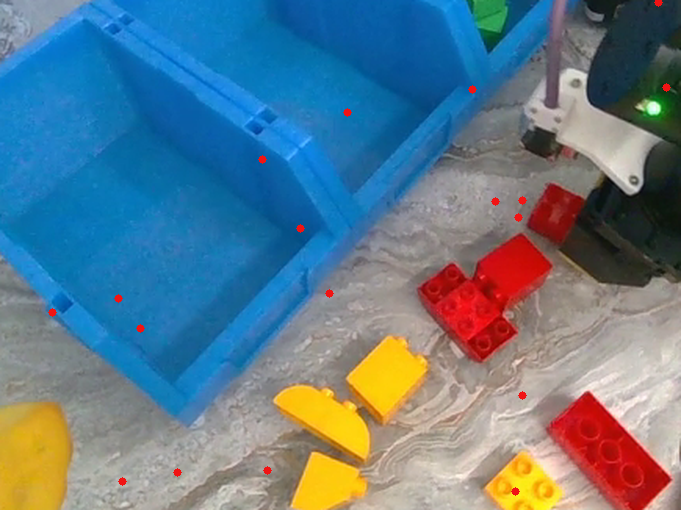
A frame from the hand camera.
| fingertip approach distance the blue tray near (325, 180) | 0.27 m |
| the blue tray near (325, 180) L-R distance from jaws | Left 0.03 m |
